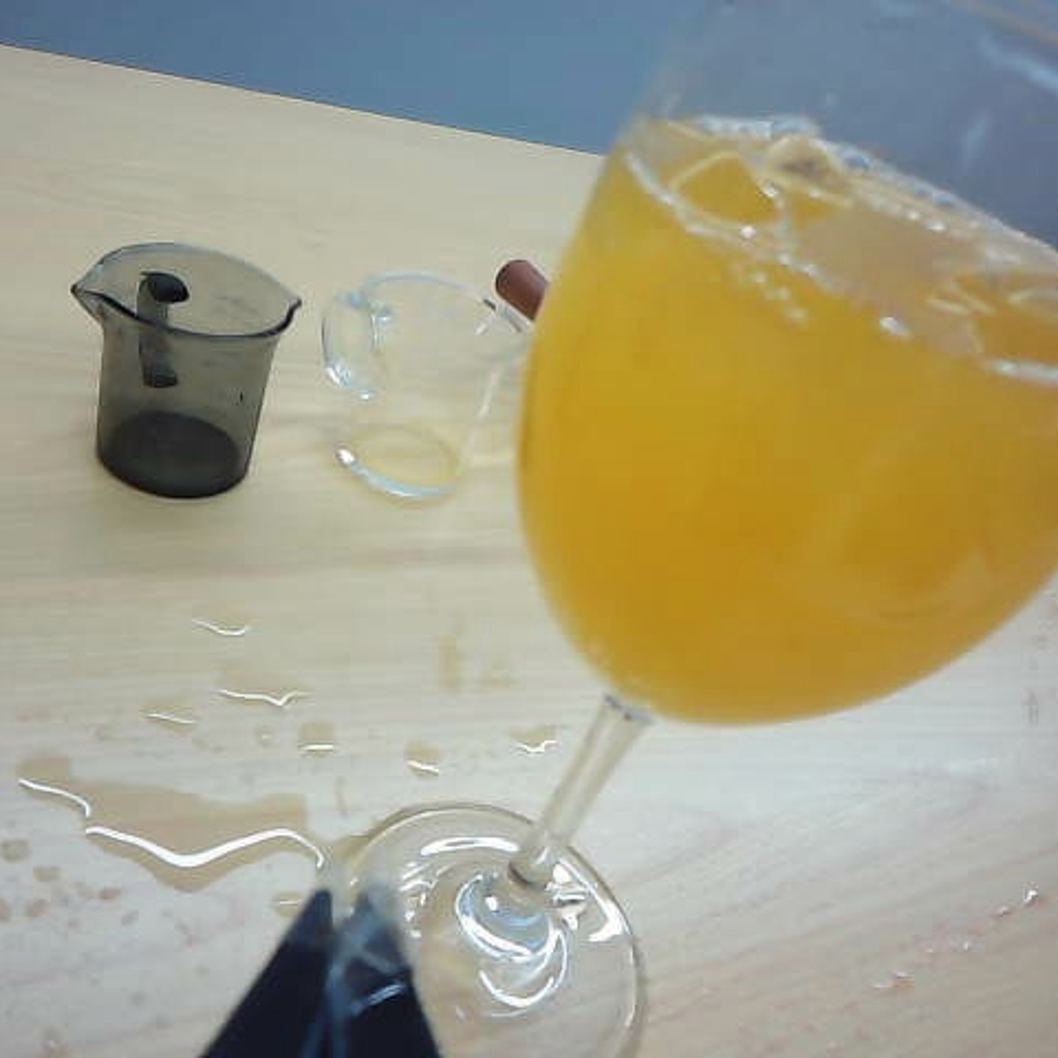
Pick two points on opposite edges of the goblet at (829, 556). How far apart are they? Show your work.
Real span ≈ 6.3 cm
Endpoints: (522, 452), (1004, 616)
Span in pixels = √((1004 - 522)² + (616 - 452)²) = 509 px
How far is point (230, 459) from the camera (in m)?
0.32
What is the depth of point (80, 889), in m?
0.21
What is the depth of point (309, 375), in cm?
40.4
